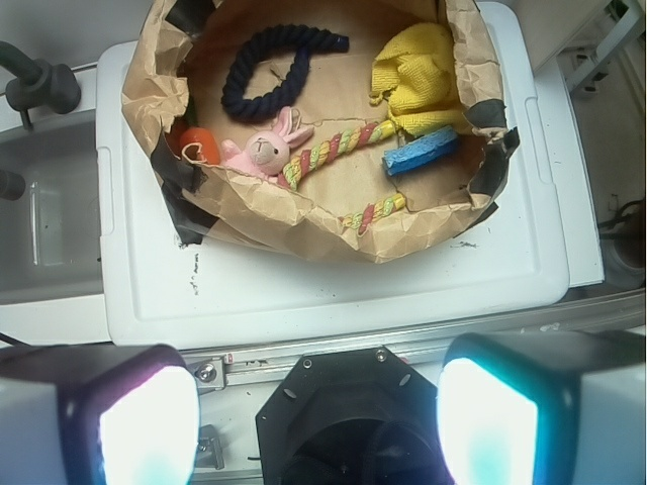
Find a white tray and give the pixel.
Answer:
(304, 304)

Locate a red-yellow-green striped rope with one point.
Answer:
(334, 147)

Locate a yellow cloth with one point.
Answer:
(417, 76)

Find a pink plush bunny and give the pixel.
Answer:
[265,152]

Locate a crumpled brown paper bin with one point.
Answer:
(304, 216)

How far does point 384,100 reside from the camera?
29.1 centimetres

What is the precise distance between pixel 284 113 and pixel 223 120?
56mm

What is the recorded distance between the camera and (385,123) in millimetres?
283

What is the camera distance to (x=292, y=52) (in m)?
0.29

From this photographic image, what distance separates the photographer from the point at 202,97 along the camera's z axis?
29.3 cm

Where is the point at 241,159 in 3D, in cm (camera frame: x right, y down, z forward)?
(-5.3, -7.0, 26.5)

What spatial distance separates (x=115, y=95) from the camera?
30.3 centimetres

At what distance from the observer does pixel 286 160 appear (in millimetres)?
271

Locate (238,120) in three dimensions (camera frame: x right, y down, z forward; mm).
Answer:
(-61, -111, 291)

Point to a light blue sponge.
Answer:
(420,154)

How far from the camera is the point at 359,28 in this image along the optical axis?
29.2cm

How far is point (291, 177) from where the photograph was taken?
0.28 m

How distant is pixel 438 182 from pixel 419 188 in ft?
0.06
